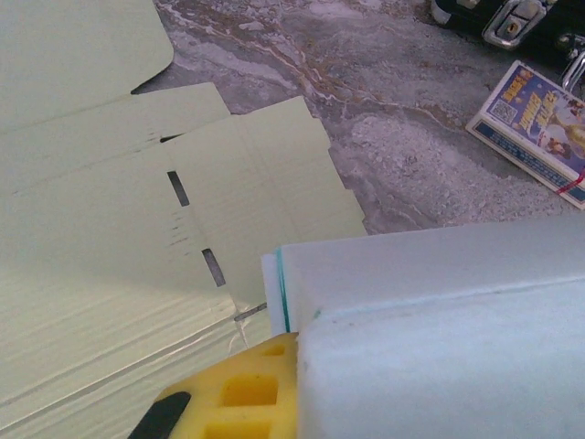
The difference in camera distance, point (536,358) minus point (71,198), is -5.1 inches.
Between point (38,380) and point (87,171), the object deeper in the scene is point (87,171).
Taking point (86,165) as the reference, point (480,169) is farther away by 1.2 inches.
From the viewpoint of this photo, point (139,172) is 7.7 inches away.
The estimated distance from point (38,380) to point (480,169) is 10.2 inches.
